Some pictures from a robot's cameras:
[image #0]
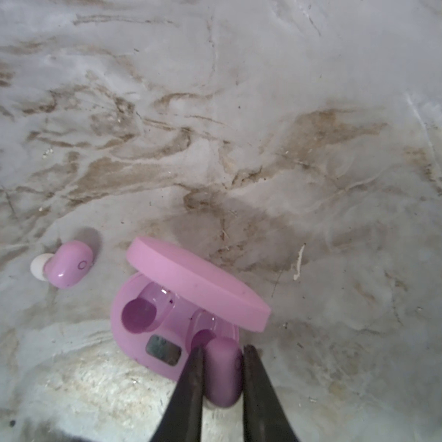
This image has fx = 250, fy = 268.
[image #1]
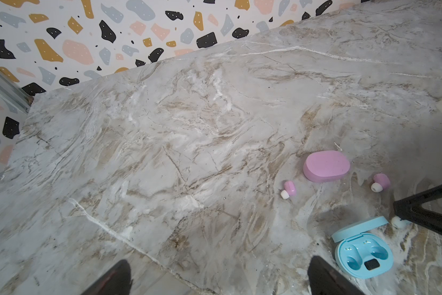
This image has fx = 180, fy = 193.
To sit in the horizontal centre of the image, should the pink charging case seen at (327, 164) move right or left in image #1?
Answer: left
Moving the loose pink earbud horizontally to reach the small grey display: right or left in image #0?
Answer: right
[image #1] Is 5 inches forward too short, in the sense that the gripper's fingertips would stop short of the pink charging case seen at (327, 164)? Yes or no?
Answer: yes
